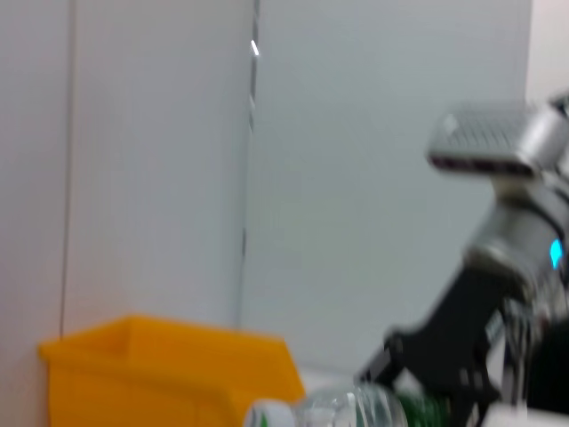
Distance of point (252,132) from the lens? No need to be exact. Say it as you would aloud.
Answer: eighty-six centimetres
Guess how far point (441,16) is from the lens. No need to be exact. Say it as you would aloud.
Answer: seventy-five centimetres
Need depth of point (403,217) from the camera. No need to be exact. Say it as you would aloud.
Answer: seventy-eight centimetres
Tell me the distance from the viewpoint to point (376,75). No need to be exact. Say it as you would aloud.
Answer: seventy-eight centimetres
How long would a straight line from point (252,132) to point (441,16) be? No need to be exact. Say it as you would aloud.
Answer: thirty-two centimetres
the depth at point (201,255)? No need to be exact. Say it as you would aloud.
Answer: seventy-eight centimetres
depth from camera for point (426,47)
No need to be exact. Say it as you would aloud.
Answer: seventy-six centimetres
